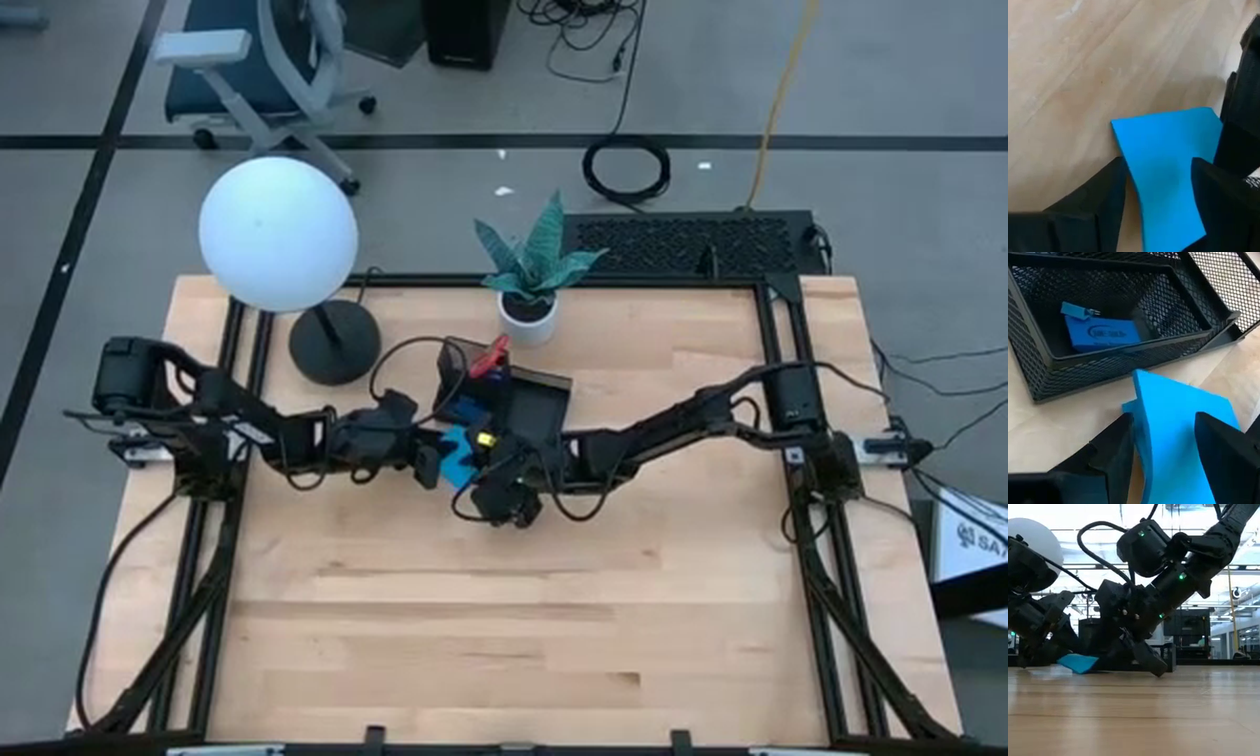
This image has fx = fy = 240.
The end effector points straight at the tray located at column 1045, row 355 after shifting 43 mm left and 36 mm up.
